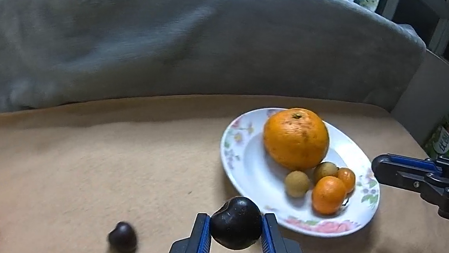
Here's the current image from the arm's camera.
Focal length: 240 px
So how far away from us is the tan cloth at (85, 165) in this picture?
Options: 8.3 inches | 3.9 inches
8.3 inches
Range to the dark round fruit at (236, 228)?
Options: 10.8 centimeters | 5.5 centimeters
10.8 centimeters
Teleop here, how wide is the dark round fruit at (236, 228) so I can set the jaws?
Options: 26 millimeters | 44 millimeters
26 millimeters
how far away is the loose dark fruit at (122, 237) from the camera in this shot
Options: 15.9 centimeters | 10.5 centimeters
15.9 centimeters
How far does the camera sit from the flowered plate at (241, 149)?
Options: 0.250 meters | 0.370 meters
0.250 meters
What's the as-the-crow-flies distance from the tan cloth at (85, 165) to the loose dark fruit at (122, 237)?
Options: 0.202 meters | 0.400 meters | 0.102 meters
0.102 meters
